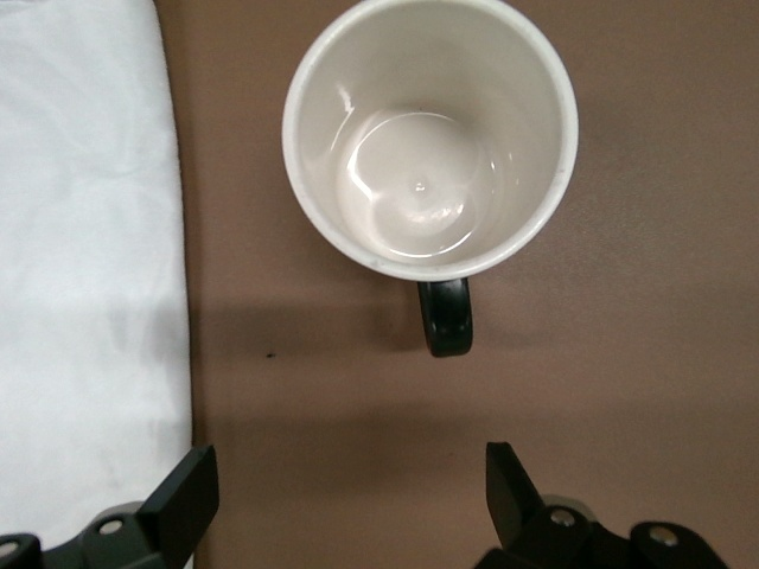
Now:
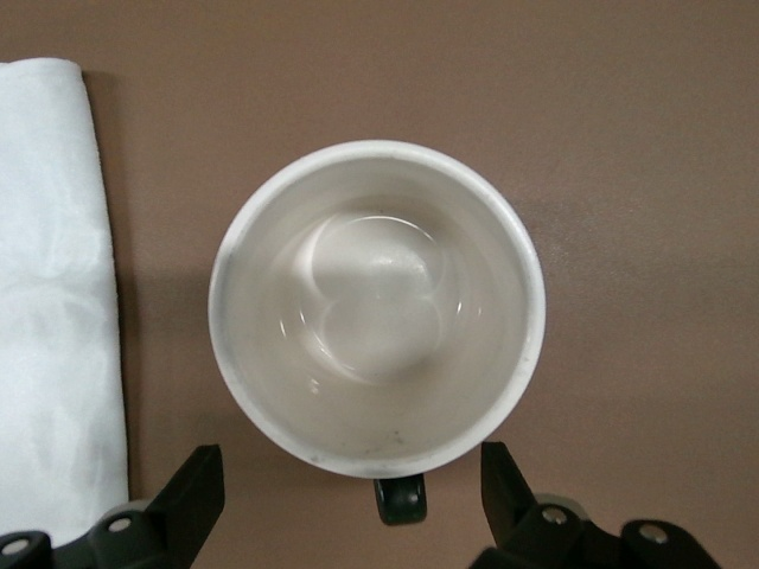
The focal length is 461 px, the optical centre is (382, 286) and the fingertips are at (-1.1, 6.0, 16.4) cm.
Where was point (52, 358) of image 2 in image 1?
[126, 244]
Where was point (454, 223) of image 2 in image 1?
[489, 98]
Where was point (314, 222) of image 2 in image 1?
[361, 115]
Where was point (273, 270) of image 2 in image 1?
[326, 162]
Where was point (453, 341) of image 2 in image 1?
[490, 222]
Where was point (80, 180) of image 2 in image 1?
[150, 84]
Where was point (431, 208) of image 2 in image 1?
[467, 83]
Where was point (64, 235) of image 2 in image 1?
[137, 135]
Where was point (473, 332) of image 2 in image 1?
[510, 200]
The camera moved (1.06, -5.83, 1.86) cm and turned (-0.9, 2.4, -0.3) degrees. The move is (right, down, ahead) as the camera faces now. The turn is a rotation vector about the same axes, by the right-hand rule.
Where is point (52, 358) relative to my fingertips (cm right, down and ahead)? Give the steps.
In image 1: (126, 244)
Lens distortion: small
Corrected for the turn = (126, 244) rotated by (0.9, -2.4, 0.3) degrees = (100, 234)
Disparity in y = 234 - 358 = -124 px
Pixels from centre = 234 - 286 = -52 px
Depth = (focal length · move down - pixels from centre · move ahead) / disparity = (461 · (-5.83) - (-52) · 1.86) / (-124) = (-2687.63 - (-96.72)) / (-124) = -2590.91 / (-124) = 20.9 cm
Right of the camera ≈ -15.2 cm
Down from the camera ≈ 3.3 cm
From the fingertips = (right, down, depth) - fingertips = (-15.2, 3.3, 20.9) - (-1.1, 6.0, 16.4) = (-14.1, -2.7, 4.5) cm
Would closing now pinch that exact spot? no
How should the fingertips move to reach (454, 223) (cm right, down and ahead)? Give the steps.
In image 1: (489, 98)
Lens distortion: small
Corrected for the turn = (489, 98) rotated by (0.9, -2.4, 0.3) degrees = (470, 92)
Disparity in y = 92 - 223 = -131 px
Pixels from centre = 92 - 286 = -194 px
Depth = (focal length · move down - pixels from centre · move ahead) / disparity = (461 · (-5.83) - (-194) · 1.86) / (-131) = (-2687.63 - (-360.84)) / (-131) = -2326.79 / (-131) = 17.8 cm
Right of the camera = (x - centre x) · depth / focal length = (454 - 382) · 17.8 / 461 = 2.8 cm
Down from the camera = (y - centre y) · depth / focal length = (223 - 286) · 17.8 / 461 = -2.4 cm
From the fingertips = (right, down, depth) - fingertips = (2.8, -2.4, 17.8) - (-1.1, 6.0, 16.4) = (3.9, -8.4, 1.4) cm
Would closing now pinch that exact spot? no
